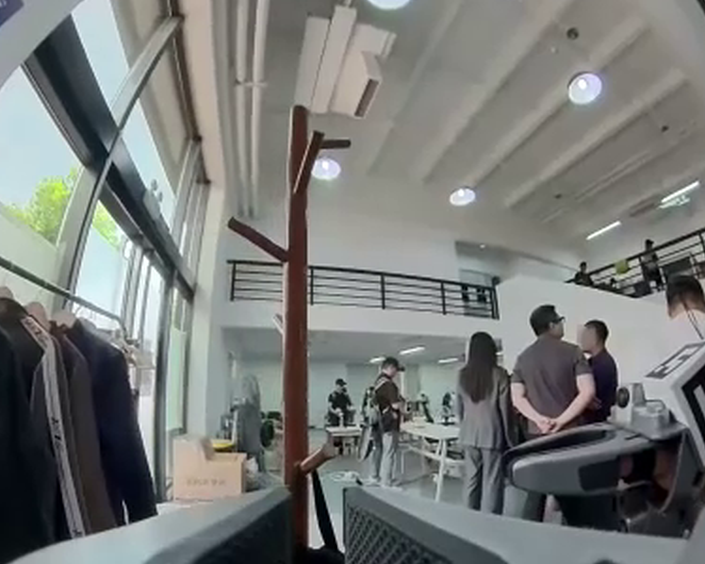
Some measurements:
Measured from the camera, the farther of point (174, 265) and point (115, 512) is point (174, 265).
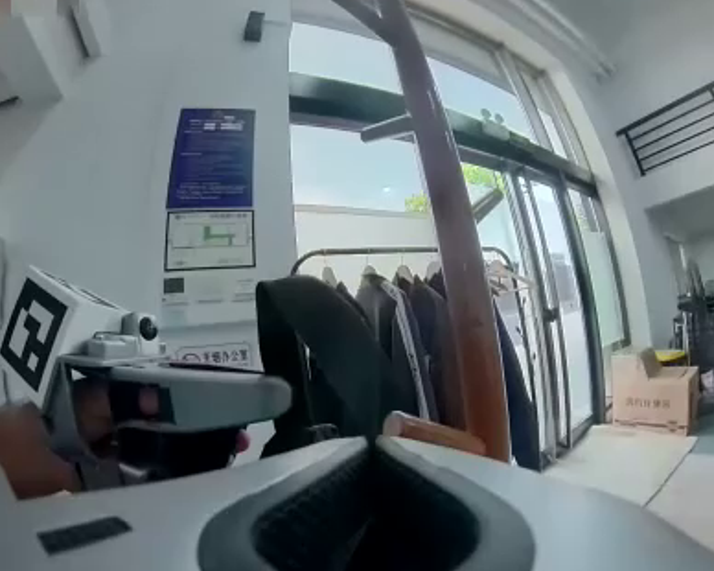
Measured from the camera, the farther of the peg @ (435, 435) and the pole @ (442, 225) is the pole.
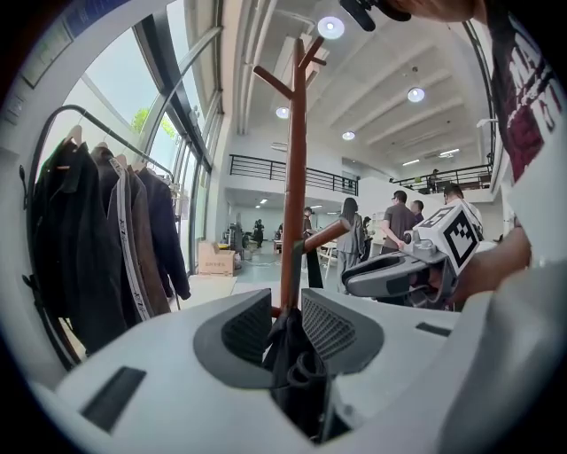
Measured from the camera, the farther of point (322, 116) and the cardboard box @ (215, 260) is point (322, 116).
